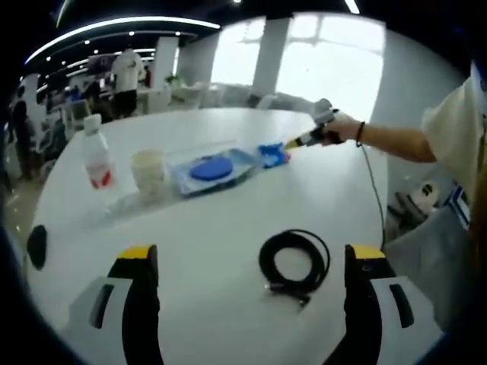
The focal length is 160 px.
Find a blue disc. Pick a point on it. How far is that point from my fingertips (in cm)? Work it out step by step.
Where the fingertips would meet: at (246, 240), depth ≈ 12.4 cm
Blue disc: at (214, 169), depth ≈ 37.2 cm
Forward = object depth − fingertip depth = 37.2 − 12.4 = 24.8 cm
Right of the fingertips ≈ -8.1 cm
Down from the fingertips ≈ -7.2 cm
Straight-line distance = √(forward² + right² + down²) = √(24.8² + (-8.1)² + (-7.2)²) = 27.1 cm
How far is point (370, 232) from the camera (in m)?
0.287
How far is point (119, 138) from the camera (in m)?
0.465
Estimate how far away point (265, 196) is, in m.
0.344
